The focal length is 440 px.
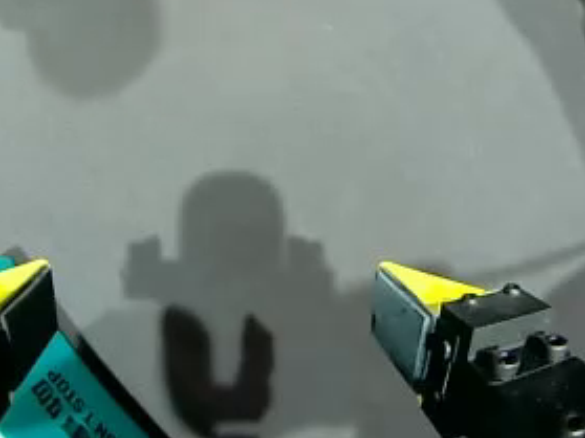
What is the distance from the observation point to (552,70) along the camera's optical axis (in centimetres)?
37.0

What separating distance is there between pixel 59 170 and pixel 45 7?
0.134 m

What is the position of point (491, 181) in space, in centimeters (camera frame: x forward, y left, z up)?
(34.5, -16.7, 2.3)

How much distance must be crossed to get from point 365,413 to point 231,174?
20.7cm

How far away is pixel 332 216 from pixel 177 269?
113mm

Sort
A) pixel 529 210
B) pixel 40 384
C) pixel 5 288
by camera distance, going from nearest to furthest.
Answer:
pixel 5 288
pixel 40 384
pixel 529 210

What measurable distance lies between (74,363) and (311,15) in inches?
12.12

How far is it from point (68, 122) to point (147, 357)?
0.174 meters

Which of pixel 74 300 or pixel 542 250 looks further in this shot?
pixel 542 250

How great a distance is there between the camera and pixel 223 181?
0.987 feet

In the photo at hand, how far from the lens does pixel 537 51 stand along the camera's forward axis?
1.207ft

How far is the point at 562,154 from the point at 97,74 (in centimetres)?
41.2

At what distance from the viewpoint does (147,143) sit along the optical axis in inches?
11.47

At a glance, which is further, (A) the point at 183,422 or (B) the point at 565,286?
(B) the point at 565,286

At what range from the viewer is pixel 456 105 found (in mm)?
343

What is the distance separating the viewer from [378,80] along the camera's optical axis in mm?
329

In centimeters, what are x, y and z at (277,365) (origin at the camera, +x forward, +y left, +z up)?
(30.2, 0.8, -10.4)

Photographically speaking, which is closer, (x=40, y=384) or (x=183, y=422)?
(x=40, y=384)

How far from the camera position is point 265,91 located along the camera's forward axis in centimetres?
31.1

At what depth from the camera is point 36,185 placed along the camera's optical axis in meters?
0.273

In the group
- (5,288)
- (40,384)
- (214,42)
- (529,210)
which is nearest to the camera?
(5,288)

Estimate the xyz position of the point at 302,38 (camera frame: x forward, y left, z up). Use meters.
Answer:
(0.319, -0.010, 0.137)

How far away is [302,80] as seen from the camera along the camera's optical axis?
317 mm
